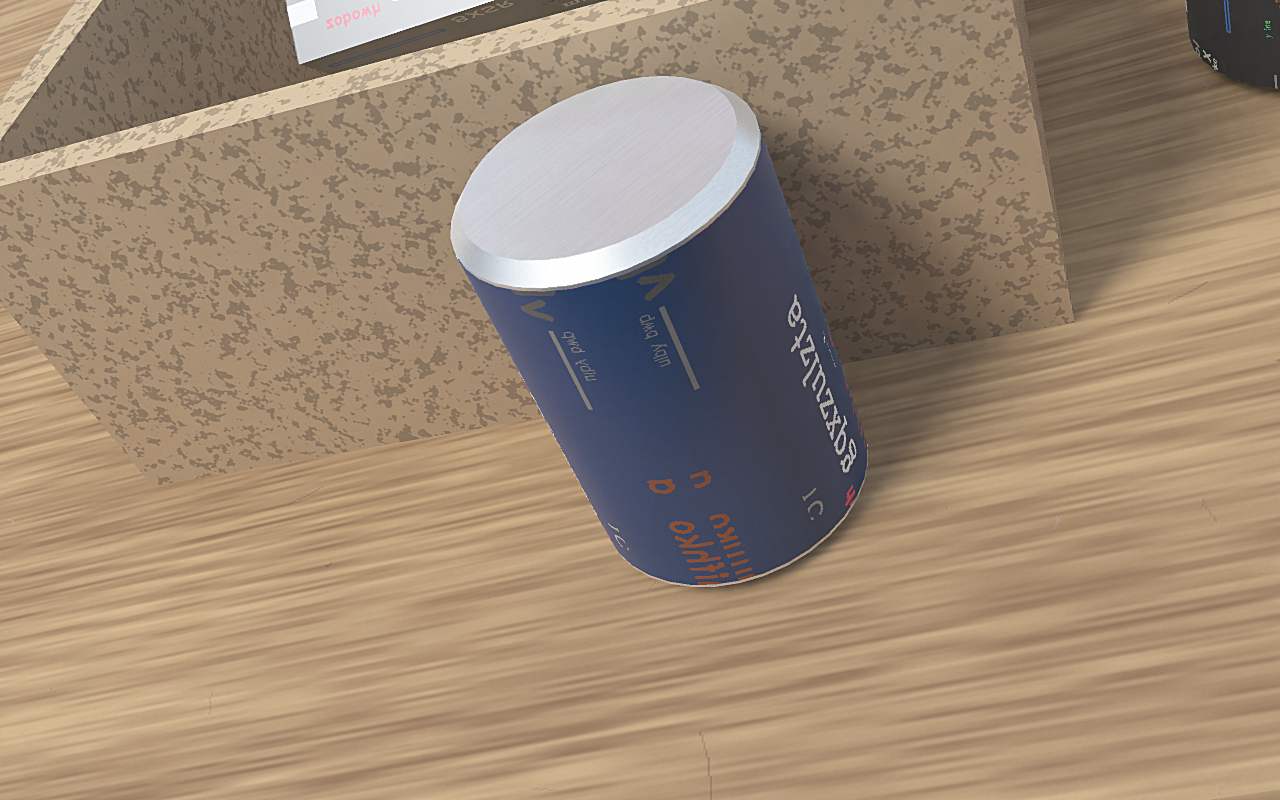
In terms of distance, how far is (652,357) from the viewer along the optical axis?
31.6 centimetres

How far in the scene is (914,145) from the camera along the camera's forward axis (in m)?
0.36

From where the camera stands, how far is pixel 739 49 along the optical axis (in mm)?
349

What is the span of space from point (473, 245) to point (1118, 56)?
26.1cm

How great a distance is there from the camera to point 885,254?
0.39m

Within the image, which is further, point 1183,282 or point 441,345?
point 441,345

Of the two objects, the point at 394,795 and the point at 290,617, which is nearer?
the point at 394,795

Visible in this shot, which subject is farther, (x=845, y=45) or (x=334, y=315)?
(x=334, y=315)

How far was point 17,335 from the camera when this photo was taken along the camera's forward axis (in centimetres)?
59.6

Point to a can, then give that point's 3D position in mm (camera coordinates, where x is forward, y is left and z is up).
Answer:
(667, 326), at (311, -6, 16)

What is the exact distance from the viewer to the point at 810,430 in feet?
1.14

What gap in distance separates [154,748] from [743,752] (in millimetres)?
171

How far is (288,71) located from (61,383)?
0.15 meters

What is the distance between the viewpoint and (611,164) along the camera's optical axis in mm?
323

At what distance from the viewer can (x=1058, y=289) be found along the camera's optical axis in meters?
0.39

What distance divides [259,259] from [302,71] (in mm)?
219

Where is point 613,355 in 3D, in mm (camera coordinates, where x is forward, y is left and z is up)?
(315, 6, 10)

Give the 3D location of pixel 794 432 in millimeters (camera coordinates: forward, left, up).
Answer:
(344, -36, -8)
